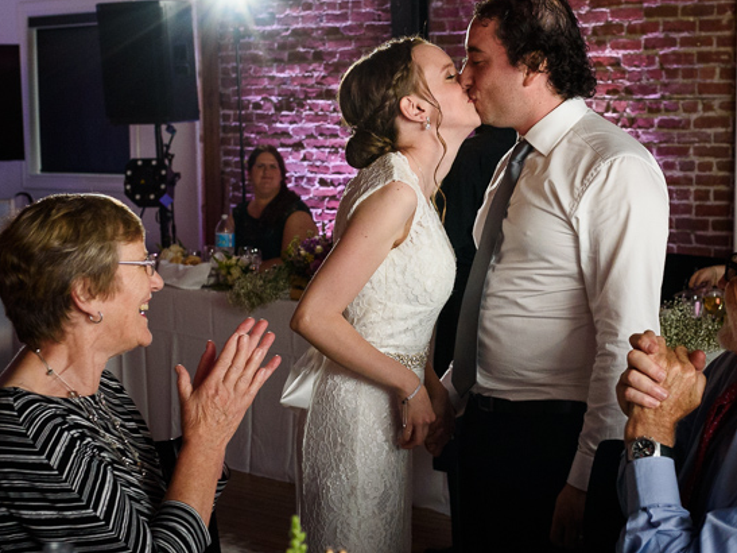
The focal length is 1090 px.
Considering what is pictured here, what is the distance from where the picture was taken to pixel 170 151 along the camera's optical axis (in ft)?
27.9

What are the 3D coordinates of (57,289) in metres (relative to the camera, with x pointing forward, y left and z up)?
(1.87, 0.52, -0.02)

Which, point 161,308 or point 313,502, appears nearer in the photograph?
point 313,502

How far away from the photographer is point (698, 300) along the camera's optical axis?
388 centimetres

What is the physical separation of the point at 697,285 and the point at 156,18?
418cm

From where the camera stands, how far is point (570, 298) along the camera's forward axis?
2.12m

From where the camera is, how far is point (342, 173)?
24.2 feet

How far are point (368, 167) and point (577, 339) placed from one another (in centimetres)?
56

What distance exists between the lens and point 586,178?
204 cm

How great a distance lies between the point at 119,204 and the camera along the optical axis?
198 centimetres

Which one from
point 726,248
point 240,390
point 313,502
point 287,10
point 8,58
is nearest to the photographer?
point 240,390

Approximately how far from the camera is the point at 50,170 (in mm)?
9786

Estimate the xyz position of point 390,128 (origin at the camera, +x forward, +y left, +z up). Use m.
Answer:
(2.28, -0.05, 0.31)

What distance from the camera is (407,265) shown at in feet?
7.48

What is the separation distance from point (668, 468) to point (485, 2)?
3.59ft

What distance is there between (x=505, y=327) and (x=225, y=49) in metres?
6.29

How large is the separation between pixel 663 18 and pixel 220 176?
3614mm

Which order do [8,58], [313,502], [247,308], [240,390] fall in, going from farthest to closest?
1. [8,58]
2. [247,308]
3. [313,502]
4. [240,390]

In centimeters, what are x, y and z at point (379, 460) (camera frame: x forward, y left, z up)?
(233, -2, -39)

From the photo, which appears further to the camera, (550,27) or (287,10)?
(287,10)

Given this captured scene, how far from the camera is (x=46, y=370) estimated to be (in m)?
1.91

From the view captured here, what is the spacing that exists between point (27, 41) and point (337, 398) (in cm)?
820

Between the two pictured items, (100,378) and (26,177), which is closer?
(100,378)
